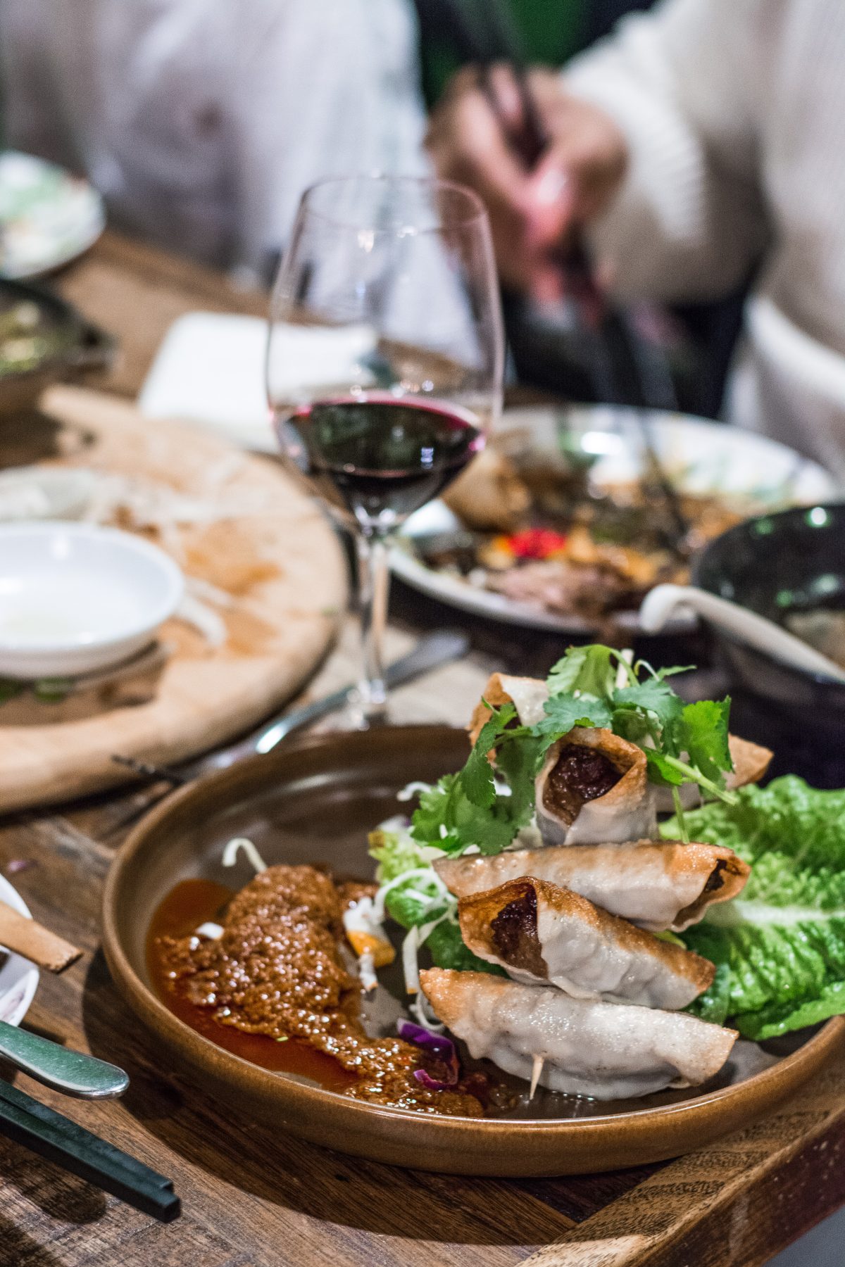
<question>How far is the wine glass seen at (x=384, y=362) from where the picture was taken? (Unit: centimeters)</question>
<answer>74.7cm</answer>
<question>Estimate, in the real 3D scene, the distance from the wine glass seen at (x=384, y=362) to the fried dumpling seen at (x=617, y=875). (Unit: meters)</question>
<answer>0.254m</answer>
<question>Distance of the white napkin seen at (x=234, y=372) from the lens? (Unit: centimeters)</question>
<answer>104.5cm</answer>
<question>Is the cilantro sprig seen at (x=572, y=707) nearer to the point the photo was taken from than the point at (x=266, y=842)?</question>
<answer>yes</answer>
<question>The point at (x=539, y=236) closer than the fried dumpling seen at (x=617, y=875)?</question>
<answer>no</answer>
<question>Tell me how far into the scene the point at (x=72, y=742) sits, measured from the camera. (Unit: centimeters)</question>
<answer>72.5cm</answer>
